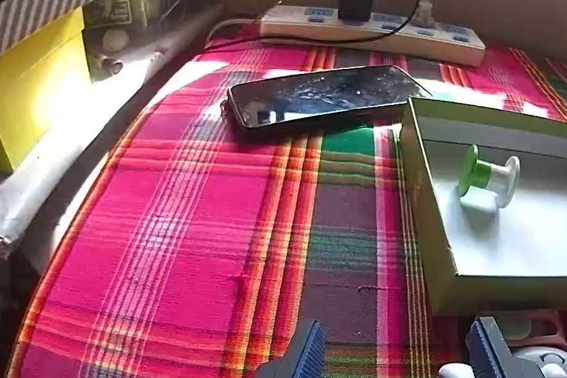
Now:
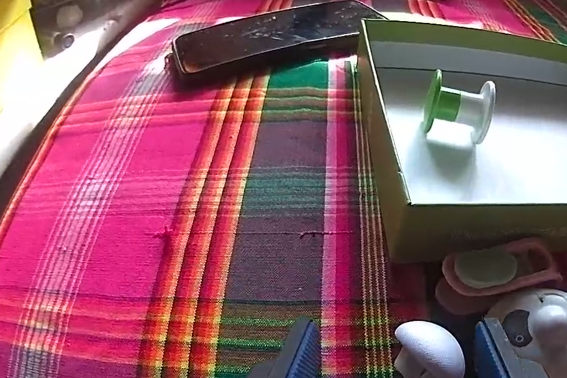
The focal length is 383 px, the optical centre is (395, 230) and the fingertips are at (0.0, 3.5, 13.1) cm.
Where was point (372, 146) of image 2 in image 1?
[416, 215]
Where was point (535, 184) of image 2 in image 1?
[548, 255]
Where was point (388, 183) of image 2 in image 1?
[435, 252]
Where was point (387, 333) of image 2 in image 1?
[429, 372]
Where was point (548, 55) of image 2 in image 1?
[565, 134]
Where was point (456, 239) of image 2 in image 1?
[486, 302]
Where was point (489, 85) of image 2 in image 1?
[514, 160]
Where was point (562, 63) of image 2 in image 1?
out of view
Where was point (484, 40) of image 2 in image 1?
[513, 120]
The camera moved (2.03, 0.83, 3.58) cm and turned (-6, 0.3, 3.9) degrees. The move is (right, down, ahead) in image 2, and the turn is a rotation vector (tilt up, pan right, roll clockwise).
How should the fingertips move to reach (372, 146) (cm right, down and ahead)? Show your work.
Same point in image 1: (416, 215)
Lens distortion: small
Without the rotation = (416, 215) rotated by (6, -0.3, -3.9) degrees = (412, 173)
Shift in x = 412 − 372 = 40 px
Pixels from centre = 412 − 395 = 17 px
Depth = (focal length × move right − pixels from centre × move ahead) / shift = (383 × 2.03 − 17 × 3.58) / 40 = (777.49 − 60.86) / 40 = 716.63 / 40 = 17.9 cm
Right of the camera = (x − centre x) × depth / focal length = (372 − 395) × 17.9 / 383 = -1.1 cm
Down from the camera = (y − centre y) × depth / focal length = (146 − 230) × 17.9 / 383 = -3.9 cm
From the fingertips = (right, down, depth) − fingertips = (-1.1, -3.9, 17.9) − (0.0, 3.5, 13.1) = (-1.1, -7.4, 4.8) cm
Would the fingertips close on that exact spot? no
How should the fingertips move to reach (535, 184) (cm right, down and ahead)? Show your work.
Same point in image 1: (548, 255)
Lens distortion: too large to triangulate
Depth ≈ 18.6 cm
Right of the camera ≈ 7.1 cm
Down from the camera ≈ -2.3 cm
From the fingertips = (right, down, depth) − fingertips = (7.1, -2.3, 18.6) − (0.0, 3.5, 13.1) = (7.1, -5.8, 5.5) cm
Would the fingertips close on that exact spot? no
